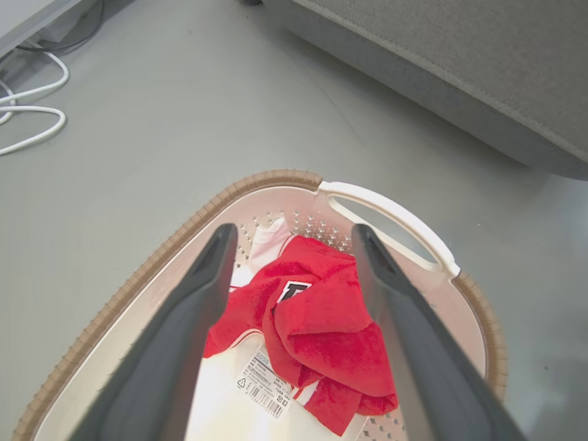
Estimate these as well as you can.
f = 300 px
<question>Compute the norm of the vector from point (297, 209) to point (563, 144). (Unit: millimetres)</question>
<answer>About 263 millimetres</answer>
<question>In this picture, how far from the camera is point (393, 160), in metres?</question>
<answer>About 0.415 metres</answer>
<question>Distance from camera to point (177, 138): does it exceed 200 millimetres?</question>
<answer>Yep</answer>
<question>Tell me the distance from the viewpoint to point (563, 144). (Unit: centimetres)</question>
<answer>About 26.8 centimetres</answer>
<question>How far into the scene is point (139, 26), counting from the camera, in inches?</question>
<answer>About 20.5 inches</answer>
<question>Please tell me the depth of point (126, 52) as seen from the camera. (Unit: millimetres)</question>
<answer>About 499 millimetres</answer>
